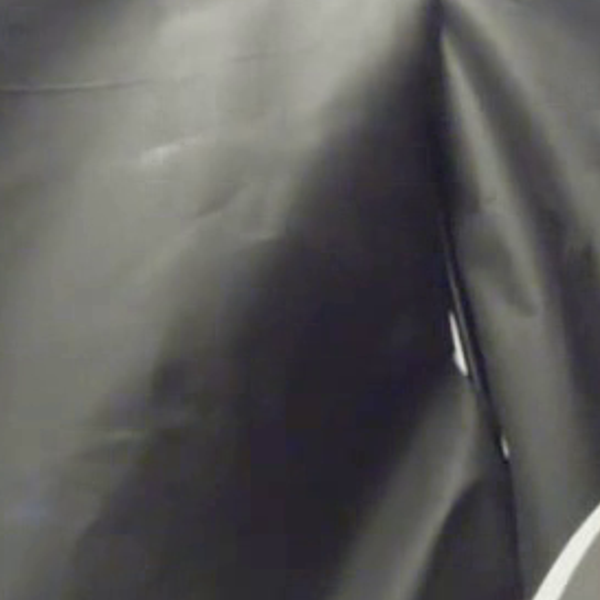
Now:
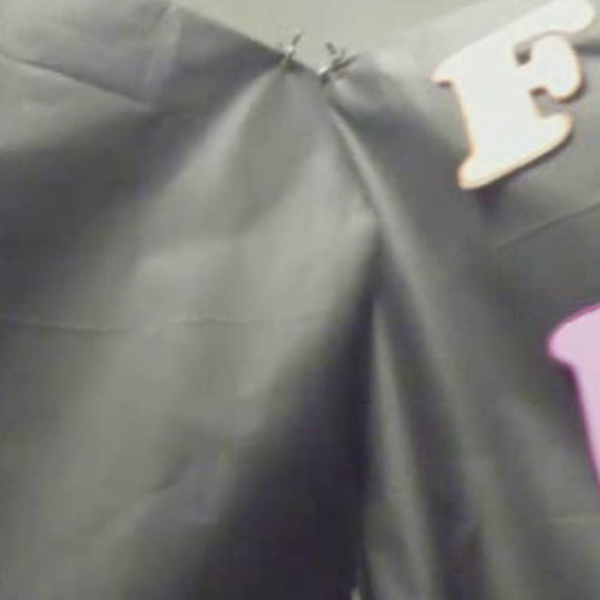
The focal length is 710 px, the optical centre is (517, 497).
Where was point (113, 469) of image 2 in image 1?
[146, 200]
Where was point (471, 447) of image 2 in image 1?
[576, 159]
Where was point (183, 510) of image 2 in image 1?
[236, 234]
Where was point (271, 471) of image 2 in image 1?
[342, 191]
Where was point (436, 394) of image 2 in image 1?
[527, 111]
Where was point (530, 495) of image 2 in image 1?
out of view
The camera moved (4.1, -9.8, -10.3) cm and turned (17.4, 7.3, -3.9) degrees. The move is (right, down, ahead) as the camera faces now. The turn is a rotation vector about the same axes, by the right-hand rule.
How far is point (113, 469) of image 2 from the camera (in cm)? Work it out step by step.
Same point in image 1: (146, 200)
Lens distortion: too large to triangulate
Depth by eye ~ 50.7 cm
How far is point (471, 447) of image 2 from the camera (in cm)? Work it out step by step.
Same point in image 1: (576, 159)
Lens distortion: too large to triangulate
Depth by eye ~ 74.8 cm
